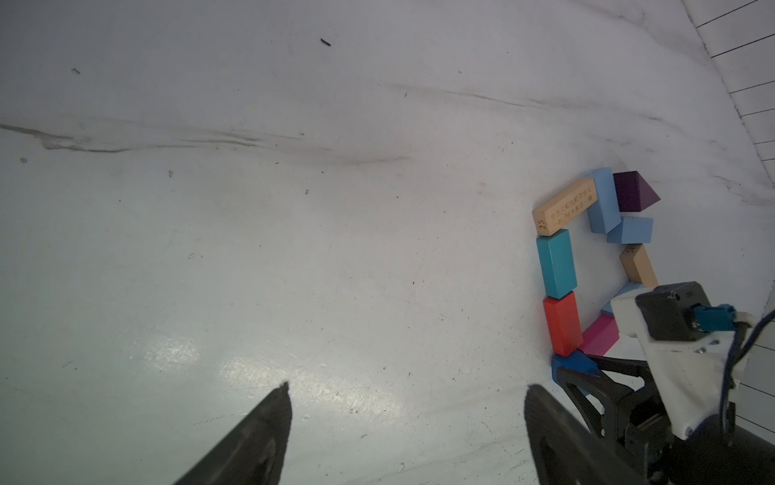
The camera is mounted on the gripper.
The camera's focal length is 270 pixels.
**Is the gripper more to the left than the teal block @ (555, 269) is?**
Yes.

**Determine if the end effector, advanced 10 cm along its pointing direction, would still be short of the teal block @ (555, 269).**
Yes.

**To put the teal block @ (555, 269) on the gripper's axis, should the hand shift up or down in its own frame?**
Down.

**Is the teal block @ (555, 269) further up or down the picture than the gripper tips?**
Up.

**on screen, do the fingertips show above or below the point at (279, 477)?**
Above.

